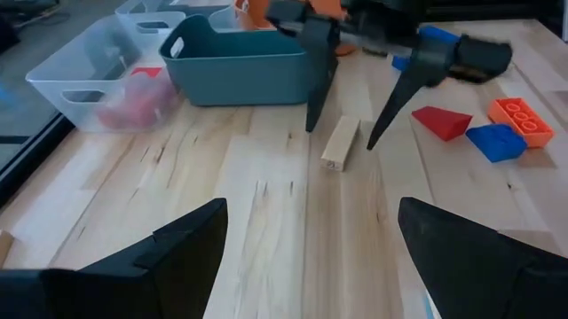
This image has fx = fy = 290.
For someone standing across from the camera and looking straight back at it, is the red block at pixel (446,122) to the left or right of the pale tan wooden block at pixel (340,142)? left
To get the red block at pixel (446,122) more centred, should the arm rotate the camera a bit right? yes
